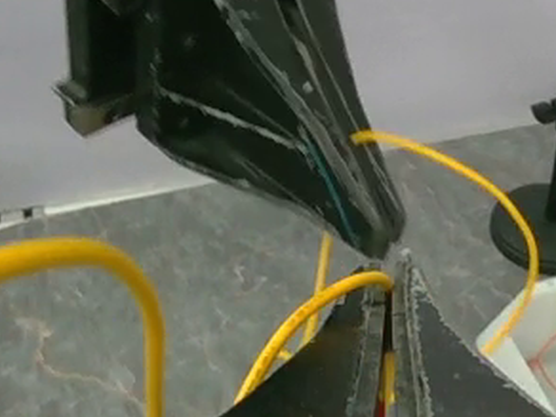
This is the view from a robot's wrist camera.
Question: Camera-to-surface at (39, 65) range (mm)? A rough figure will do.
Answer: 805 mm

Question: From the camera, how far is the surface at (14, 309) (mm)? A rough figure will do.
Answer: 728 mm

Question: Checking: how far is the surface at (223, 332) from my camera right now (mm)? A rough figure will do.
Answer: 689 mm

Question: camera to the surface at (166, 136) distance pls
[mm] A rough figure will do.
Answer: 261 mm

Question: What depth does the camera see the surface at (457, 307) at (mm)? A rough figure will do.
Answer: 689 mm

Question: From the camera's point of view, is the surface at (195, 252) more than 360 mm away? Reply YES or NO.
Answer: YES

